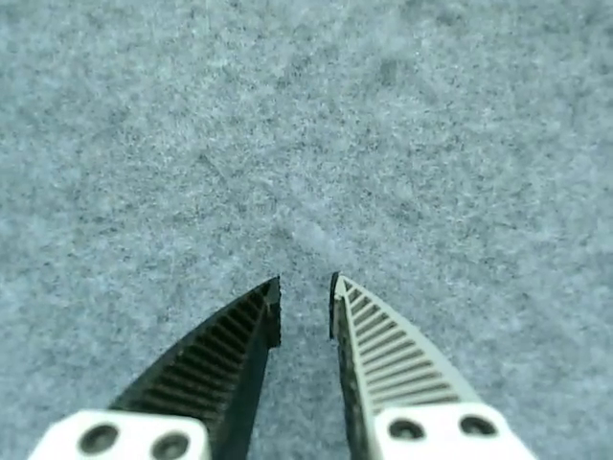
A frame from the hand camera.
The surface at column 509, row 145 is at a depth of 5.3 inches.
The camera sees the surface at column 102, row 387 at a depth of 5.2 inches.
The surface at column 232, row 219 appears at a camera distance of 5.3 inches.
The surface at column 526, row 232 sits 5.2 inches from the camera.
